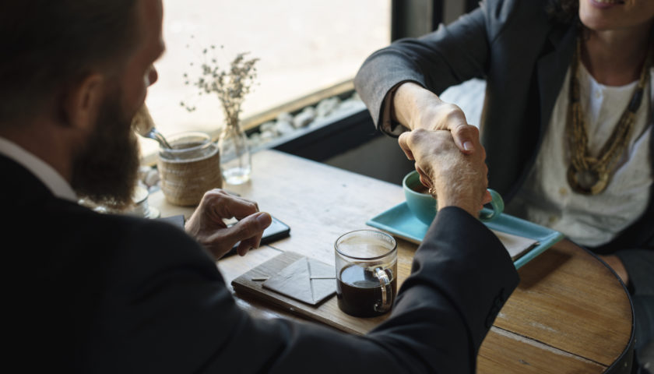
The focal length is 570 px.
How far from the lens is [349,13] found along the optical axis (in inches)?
109

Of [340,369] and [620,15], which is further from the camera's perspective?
[620,15]

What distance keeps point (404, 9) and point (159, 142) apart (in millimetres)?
1773

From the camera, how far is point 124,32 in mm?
624

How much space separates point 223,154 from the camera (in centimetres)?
160

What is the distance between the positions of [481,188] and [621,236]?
0.99 m

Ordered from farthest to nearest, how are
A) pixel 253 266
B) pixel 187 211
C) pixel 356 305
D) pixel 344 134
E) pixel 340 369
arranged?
pixel 344 134 → pixel 187 211 → pixel 253 266 → pixel 356 305 → pixel 340 369

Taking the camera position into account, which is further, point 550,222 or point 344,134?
point 344,134

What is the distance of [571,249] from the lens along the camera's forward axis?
1.19m

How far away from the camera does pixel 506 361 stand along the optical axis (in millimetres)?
874

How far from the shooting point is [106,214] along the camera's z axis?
0.61 m

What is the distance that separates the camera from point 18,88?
57cm

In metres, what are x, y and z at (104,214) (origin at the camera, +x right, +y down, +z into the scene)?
(-0.24, 0.03, 0.61)

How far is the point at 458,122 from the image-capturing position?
3.65 ft

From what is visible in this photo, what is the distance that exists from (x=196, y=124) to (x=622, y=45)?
1.48 m

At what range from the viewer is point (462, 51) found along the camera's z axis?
1.69 meters

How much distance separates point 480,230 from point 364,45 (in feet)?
7.39

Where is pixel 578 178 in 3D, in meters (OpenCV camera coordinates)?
(0.74, -0.02, 1.67)

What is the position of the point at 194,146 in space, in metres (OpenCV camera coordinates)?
(-0.34, -0.10, 1.47)

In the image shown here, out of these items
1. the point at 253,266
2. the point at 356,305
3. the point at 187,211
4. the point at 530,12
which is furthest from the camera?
the point at 530,12

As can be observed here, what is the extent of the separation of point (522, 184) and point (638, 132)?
1.15ft

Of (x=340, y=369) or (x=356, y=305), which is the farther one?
(x=356, y=305)

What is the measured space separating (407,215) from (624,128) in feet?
2.52
